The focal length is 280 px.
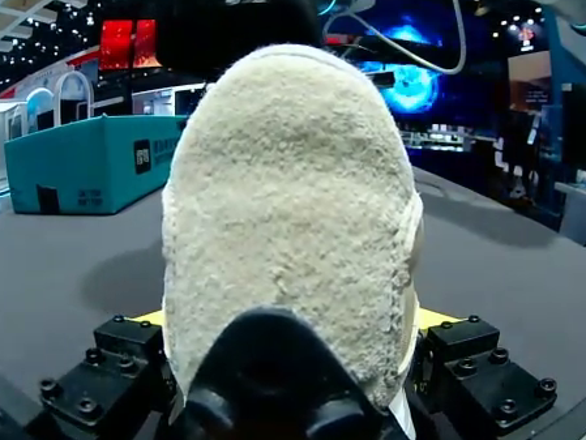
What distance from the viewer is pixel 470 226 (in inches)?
11.16

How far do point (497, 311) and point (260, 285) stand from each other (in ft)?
0.557

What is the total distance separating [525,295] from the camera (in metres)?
0.146

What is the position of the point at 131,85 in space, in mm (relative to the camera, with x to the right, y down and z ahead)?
(-3290, -2621, 4358)

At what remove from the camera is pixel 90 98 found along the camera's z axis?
13.929ft

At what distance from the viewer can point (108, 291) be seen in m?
0.170

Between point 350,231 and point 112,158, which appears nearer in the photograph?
point 350,231

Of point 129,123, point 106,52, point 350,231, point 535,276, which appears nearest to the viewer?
point 350,231

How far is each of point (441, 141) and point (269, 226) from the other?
2808 millimetres

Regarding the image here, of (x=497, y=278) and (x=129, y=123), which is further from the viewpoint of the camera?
(x=129, y=123)

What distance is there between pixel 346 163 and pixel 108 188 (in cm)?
38.2

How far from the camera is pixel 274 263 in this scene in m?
0.058

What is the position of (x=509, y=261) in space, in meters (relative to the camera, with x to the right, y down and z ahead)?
(0.199, 0.042, 0.195)

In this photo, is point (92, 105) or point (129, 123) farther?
point (92, 105)

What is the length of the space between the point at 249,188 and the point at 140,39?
608.0 cm

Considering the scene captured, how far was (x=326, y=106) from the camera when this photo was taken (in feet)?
0.194

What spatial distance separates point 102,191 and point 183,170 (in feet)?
1.182

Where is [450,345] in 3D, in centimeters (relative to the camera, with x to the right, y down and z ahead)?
(4.1, 3.4, 6.0)

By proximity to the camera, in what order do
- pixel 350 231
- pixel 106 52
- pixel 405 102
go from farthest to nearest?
pixel 106 52, pixel 405 102, pixel 350 231

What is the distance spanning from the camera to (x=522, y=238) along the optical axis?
23.7cm

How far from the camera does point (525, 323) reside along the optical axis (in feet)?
0.395

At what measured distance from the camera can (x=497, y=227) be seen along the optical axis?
0.272 meters
